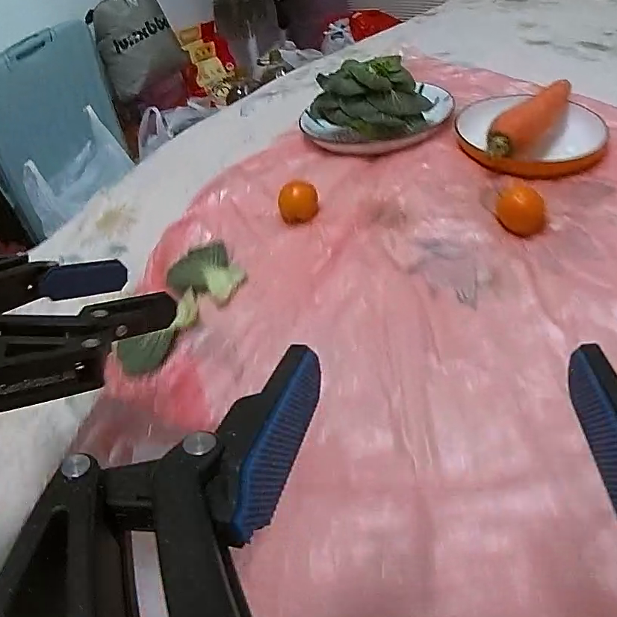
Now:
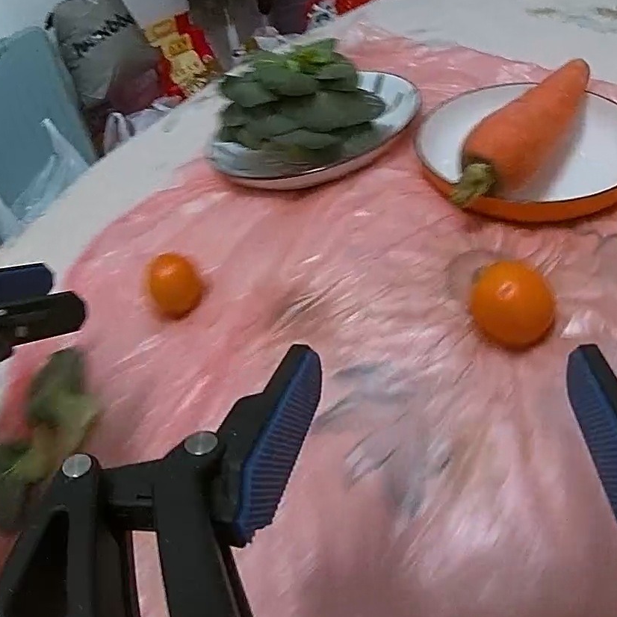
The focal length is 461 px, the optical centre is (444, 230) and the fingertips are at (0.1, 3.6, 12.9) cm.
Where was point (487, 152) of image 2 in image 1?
[505, 130]
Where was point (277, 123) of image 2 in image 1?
[364, 108]
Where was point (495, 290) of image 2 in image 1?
[512, 198]
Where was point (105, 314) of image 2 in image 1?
[238, 224]
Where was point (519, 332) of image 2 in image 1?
[527, 222]
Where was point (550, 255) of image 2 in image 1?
[543, 192]
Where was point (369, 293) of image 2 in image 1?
[434, 206]
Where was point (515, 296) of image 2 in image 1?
[524, 202]
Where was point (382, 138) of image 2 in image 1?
[431, 125]
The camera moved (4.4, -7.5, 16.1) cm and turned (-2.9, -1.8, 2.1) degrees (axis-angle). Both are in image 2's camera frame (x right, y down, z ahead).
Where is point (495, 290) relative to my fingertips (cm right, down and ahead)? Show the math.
Match in image 1: (512, 198)
Lens distortion: small
Without the rotation = (512, 198) rotated by (2.9, 1.8, -2.1) degrees = (526, 171)
Shift in y = 171 - 290 = -119 px
Pixels from centre = 171 - 230 = -59 px
Depth = (focal length · move down - pixels from centre · move ahead) / shift = (461 · (-7.5) - (-59) · 16.1) / (-119) = (-3457.5 - (-949.9)) / (-119) = -2507.6 / (-119) = 21.1 cm
Right of the camera = (x - centre x) · depth / focal length = (495 - 444) · 21.1 / 461 = 2.3 cm
Down from the camera = (y - centre y) · depth / focal length = (290 - 230) · 21.1 / 461 = 2.7 cm
From the fingertips = (right, down, depth) - fingertips = (2.3, 2.7, 21.1) - (0.1, 3.6, 12.9) = (2.2, -0.9, 8.2) cm
Is that point where the fingertips would close? no
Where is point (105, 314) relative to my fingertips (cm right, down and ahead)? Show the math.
Match in image 1: (238, 224)
Lens distortion: too large to triangulate
Depth by eye ≈ 23.6 cm
Right of the camera ≈ -22.0 cm
Down from the camera ≈ 5.4 cm
From the fingertips = (right, down, depth) - fingertips = (-22.0, 5.4, 23.6) - (0.1, 3.6, 12.9) = (-22.1, 1.8, 10.7) cm
Is that point where the fingertips would close? no
